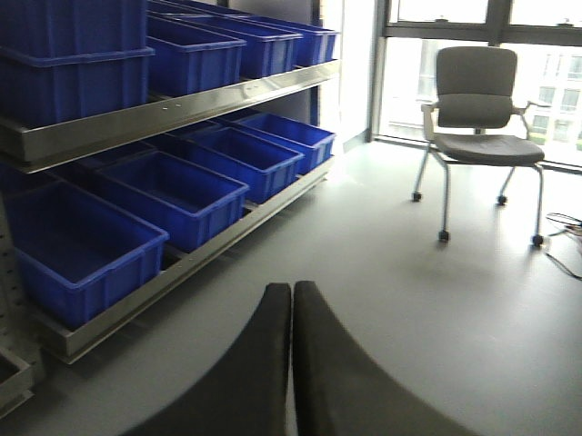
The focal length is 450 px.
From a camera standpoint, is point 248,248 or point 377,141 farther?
point 377,141

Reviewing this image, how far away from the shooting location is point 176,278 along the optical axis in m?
1.554

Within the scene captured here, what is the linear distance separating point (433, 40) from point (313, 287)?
12.066 feet

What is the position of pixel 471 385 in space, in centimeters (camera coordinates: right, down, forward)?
(54.8, 55.3, 136.9)

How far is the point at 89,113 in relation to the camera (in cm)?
111.2

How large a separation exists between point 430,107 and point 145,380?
1904 millimetres

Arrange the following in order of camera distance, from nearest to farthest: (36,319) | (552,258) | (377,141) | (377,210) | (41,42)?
(41,42)
(36,319)
(552,258)
(377,210)
(377,141)

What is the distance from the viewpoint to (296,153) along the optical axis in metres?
2.203

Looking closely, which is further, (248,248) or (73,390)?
(248,248)

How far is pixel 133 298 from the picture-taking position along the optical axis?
4.464 ft

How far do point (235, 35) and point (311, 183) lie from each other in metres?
1.019

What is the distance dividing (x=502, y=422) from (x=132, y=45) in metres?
1.413

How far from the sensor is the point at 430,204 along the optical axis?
8.584ft

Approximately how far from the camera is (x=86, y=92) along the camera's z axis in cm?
108.2

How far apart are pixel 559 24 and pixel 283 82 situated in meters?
2.219

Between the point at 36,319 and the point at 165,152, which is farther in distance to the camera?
the point at 165,152

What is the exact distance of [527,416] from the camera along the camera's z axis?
4.151ft

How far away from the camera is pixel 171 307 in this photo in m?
1.699

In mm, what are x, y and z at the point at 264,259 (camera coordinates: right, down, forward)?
(-118, 256, 2036)

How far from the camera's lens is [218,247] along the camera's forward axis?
1735 mm

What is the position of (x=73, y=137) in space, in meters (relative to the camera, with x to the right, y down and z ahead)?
(-0.519, -0.157, 1.083)

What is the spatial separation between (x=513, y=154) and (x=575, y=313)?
2.462ft

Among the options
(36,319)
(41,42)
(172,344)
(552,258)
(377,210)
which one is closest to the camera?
(41,42)
